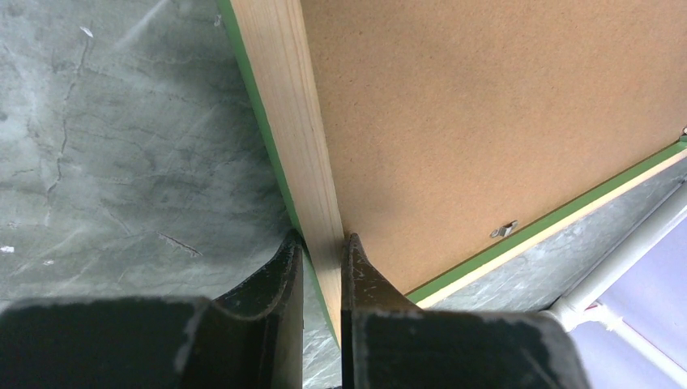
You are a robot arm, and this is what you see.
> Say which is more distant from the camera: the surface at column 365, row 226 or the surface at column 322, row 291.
The surface at column 365, row 226 is deeper.
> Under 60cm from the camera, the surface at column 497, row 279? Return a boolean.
true
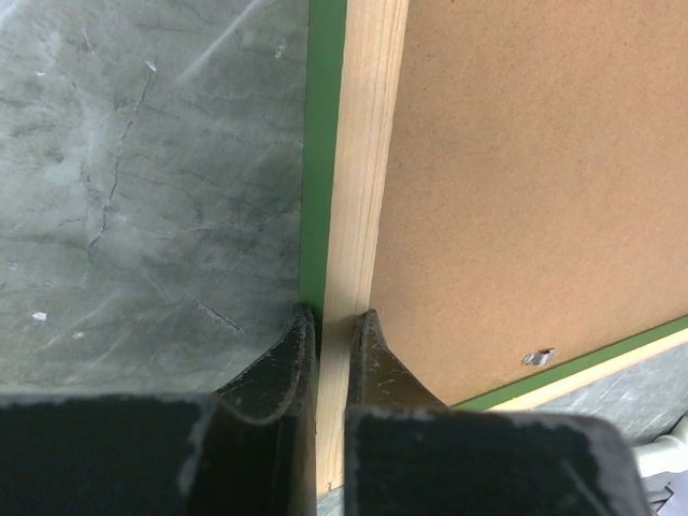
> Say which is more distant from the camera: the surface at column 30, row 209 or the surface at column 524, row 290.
The surface at column 524, row 290 is deeper.
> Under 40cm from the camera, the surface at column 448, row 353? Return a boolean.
true
